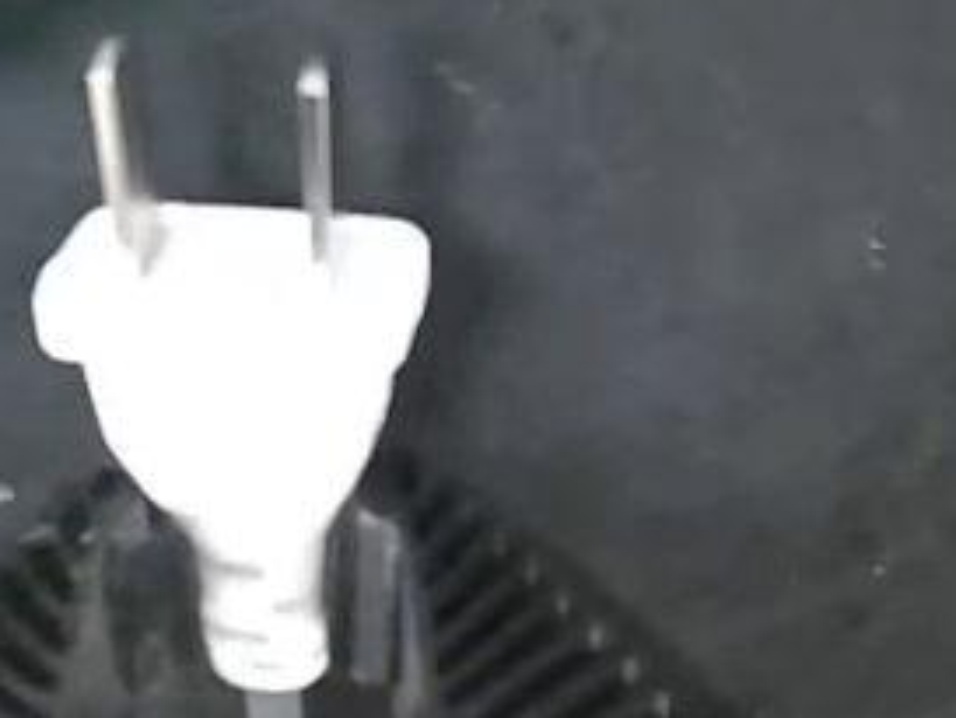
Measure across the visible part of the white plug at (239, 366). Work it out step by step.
Actual span ≈ 2.5 cm
Edges: (36, 316), (386, 403)
Apparent span = √((386 − 36)² + (403 − 316)²) = 361 px
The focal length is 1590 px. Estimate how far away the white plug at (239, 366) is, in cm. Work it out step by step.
Distance = focal length × actual span ÷ apparent span = 1590 × 2.5 ÷ 361 = 11.0 cm
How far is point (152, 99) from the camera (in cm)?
11.1
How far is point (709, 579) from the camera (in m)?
0.128
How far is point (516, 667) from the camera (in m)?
0.100
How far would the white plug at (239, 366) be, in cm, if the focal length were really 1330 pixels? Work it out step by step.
Distance = focal length × actual span ÷ apparent span = 1330 × 2.5 ÷ 361 = 9.2 cm
